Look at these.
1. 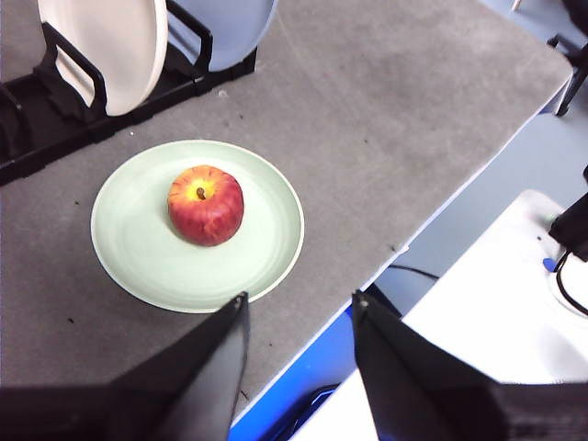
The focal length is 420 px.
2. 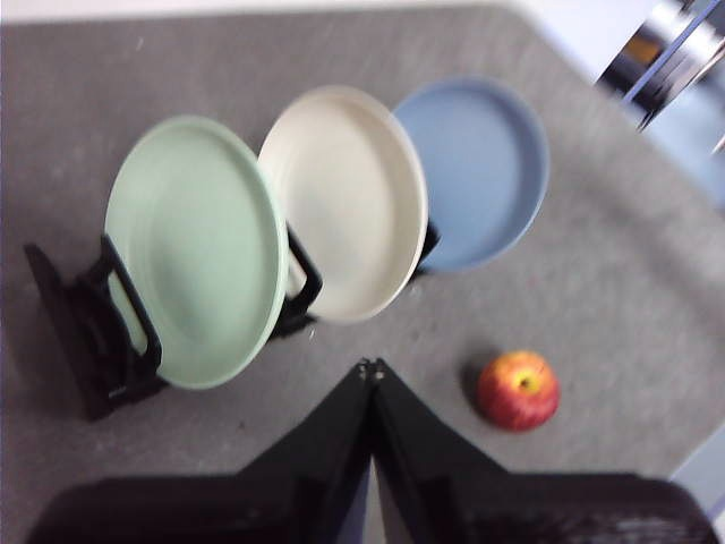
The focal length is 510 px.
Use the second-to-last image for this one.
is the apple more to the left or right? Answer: left
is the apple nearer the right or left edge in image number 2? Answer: right
